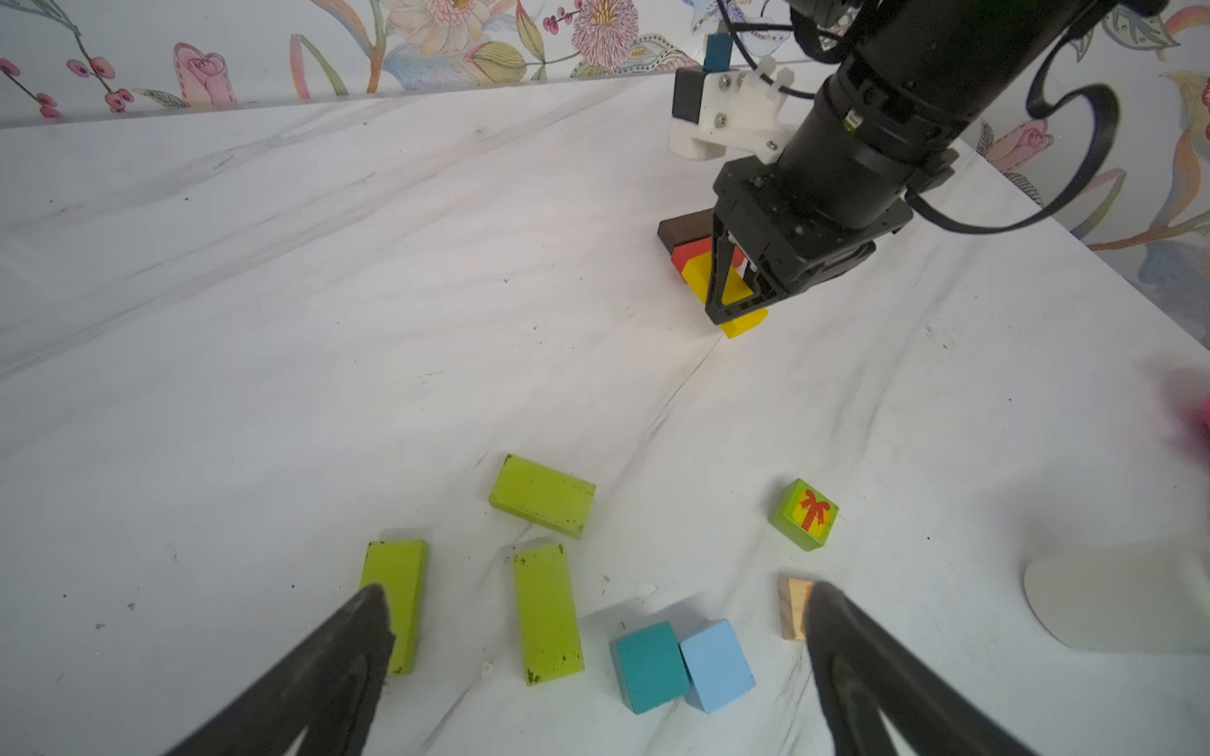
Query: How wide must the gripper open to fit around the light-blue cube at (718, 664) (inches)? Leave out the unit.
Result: 1.2
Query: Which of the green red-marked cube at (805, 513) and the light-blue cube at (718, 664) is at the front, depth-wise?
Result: light-blue cube
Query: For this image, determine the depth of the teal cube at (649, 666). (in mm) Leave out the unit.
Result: 209
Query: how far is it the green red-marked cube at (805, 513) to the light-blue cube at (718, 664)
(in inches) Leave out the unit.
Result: 4.0
